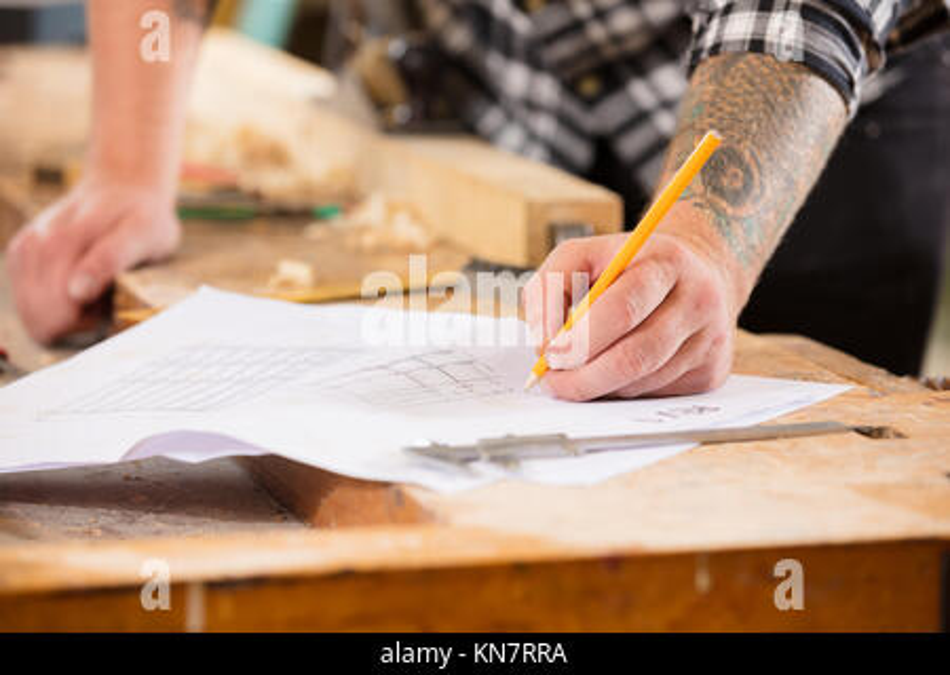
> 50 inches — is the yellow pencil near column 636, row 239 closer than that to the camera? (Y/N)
Y.
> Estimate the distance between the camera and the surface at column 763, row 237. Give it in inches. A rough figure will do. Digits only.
42
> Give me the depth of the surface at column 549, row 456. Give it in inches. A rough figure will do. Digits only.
35
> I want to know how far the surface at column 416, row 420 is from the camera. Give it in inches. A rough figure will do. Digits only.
37
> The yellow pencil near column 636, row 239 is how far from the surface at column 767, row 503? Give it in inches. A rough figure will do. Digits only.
7
